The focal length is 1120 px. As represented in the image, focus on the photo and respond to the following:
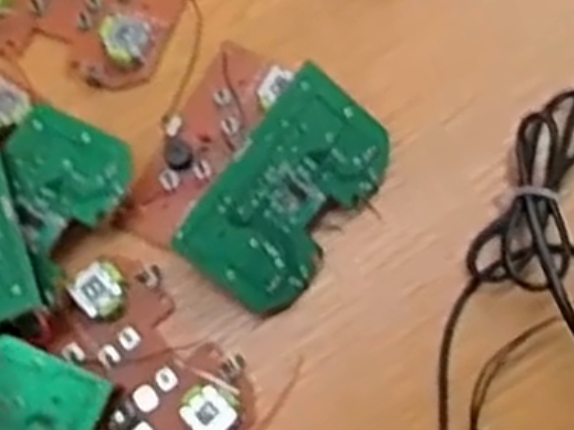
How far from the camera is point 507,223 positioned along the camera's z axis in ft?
1.460

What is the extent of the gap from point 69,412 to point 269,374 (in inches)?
3.02

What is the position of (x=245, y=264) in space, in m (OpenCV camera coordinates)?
(-0.016, 0.019, 0.436)

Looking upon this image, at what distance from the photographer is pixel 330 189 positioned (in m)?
0.449

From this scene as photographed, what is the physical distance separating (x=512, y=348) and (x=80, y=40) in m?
0.224

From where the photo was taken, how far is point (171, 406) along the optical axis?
0.437 meters

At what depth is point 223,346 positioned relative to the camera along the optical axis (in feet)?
1.464

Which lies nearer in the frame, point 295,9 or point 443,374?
point 443,374

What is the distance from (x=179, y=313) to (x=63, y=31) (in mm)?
134

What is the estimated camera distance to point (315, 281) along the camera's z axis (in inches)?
17.88

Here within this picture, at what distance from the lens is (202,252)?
43.1 cm

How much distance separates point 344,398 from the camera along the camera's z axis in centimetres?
43.9

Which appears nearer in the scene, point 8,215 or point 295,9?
point 8,215

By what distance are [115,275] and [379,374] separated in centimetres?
11.0

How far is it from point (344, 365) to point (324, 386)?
1.1 centimetres

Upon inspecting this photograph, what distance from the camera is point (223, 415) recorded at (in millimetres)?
425

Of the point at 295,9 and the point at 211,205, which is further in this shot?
the point at 295,9

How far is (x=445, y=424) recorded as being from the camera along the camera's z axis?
17.01 inches

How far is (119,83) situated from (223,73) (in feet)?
0.143

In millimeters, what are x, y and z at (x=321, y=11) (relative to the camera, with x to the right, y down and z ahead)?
(15, -89, 484)

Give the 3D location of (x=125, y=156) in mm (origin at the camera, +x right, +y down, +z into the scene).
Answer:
(-64, -24, 451)
